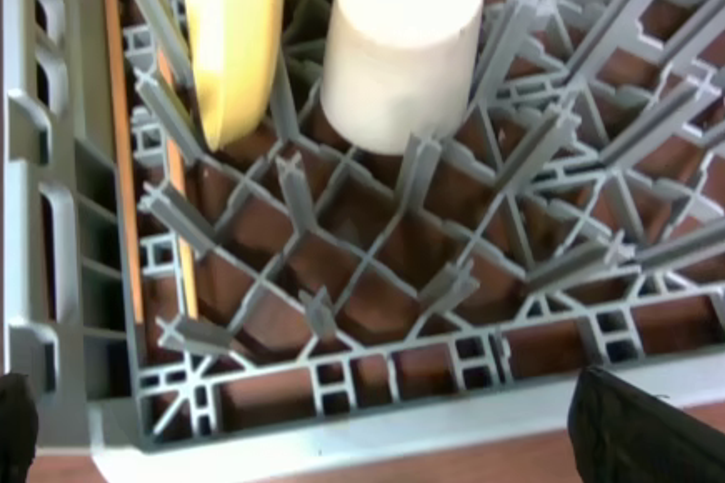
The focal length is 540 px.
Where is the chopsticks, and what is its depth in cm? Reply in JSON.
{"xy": [124, 140], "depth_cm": 30.3}
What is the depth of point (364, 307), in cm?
27.9
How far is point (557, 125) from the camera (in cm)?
23.9
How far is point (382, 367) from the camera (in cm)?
26.7
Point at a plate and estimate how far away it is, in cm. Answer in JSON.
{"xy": [222, 24], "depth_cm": 17.3}
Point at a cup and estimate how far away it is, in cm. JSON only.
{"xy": [399, 37], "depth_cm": 20.8}
